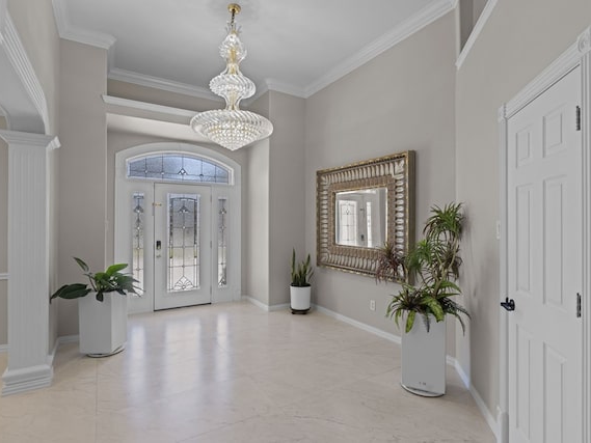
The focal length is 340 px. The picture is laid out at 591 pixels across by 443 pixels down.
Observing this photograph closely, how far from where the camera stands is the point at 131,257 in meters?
5.08

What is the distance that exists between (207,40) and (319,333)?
12.3 ft

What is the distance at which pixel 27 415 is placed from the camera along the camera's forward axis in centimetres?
239

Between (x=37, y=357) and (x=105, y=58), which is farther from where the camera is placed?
(x=105, y=58)

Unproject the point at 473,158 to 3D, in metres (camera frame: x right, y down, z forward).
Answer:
(1.42, -0.51, 2.74)

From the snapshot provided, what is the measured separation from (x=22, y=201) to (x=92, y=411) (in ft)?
5.64

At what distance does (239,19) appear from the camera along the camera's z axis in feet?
11.8

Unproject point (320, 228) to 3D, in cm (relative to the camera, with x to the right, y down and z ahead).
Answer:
(37, 11, 507)

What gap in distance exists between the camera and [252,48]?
420 centimetres

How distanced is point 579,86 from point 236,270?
5178 millimetres

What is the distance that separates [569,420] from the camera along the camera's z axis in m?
1.48

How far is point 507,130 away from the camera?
7.00ft

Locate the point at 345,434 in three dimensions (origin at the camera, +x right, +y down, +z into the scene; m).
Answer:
(0.32, 1.37, 2.21)

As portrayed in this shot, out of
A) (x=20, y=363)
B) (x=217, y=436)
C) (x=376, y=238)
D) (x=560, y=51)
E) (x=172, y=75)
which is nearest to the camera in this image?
(x=560, y=51)

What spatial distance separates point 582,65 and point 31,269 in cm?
371

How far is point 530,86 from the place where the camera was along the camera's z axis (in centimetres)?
179

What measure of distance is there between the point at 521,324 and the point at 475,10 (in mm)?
2766

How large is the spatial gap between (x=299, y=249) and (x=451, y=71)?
3.20m

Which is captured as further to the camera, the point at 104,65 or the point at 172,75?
the point at 172,75

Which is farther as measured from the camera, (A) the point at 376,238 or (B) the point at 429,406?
(A) the point at 376,238

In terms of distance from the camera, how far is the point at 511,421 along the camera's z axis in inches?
79.9

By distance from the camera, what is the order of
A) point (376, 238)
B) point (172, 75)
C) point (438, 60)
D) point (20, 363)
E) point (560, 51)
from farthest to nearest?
1. point (172, 75)
2. point (376, 238)
3. point (438, 60)
4. point (20, 363)
5. point (560, 51)

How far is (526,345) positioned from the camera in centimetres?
188
